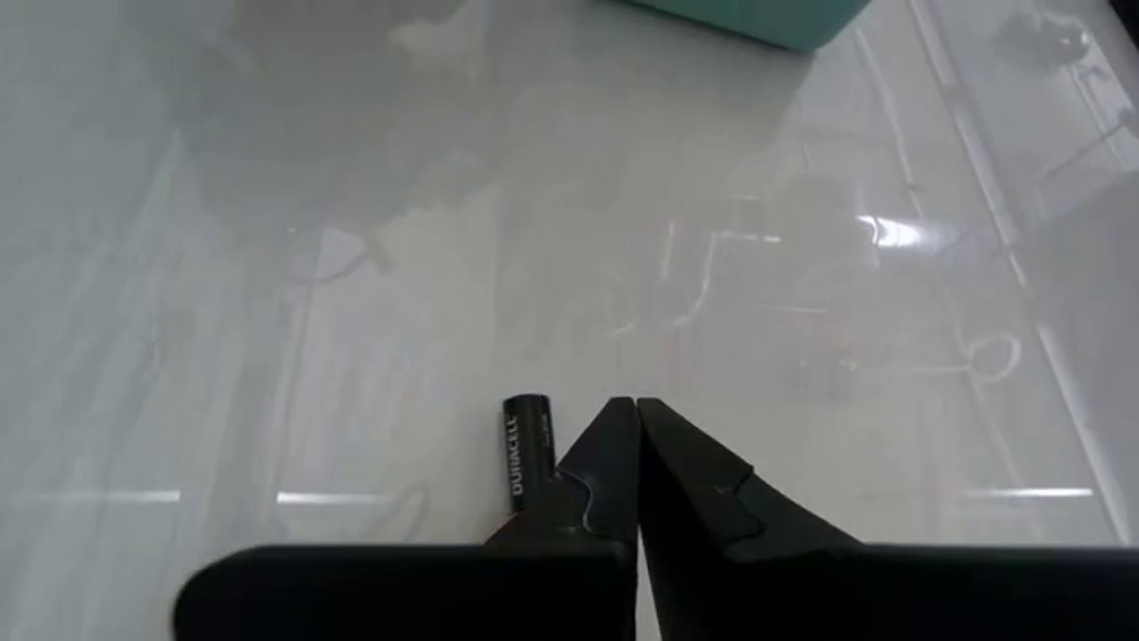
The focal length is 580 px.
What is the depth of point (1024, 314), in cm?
25.0
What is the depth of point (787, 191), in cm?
24.6
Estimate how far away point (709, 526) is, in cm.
6.1
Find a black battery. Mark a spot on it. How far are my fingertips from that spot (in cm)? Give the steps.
Where the fingertips would meet: pixel (630, 422), depth ≈ 10.9 cm
Black battery: pixel (525, 453), depth ≈ 15.9 cm
Ahead = object depth - fingertip depth = 15.9 - 10.9 = 5.0 cm
Right of the fingertips ≈ -2.4 cm
Down from the fingertips ≈ 1.7 cm
Straight-line distance = sqrt(ahead^2 + right^2 + down^2) = sqrt(5.0^2 + (-2.4)^2 + 1.7^2) = 5.8 cm
